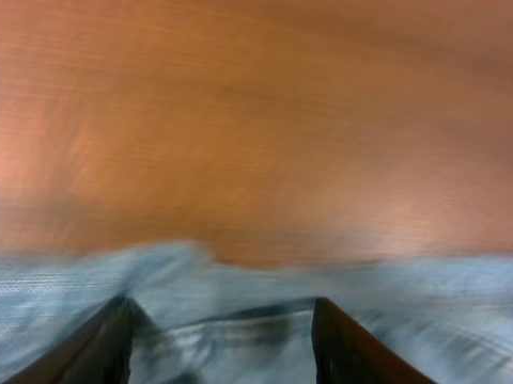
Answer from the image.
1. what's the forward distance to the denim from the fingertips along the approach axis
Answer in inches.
About 2.1 inches along the axis.
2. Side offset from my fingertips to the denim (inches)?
About 4.7 inches to the right.
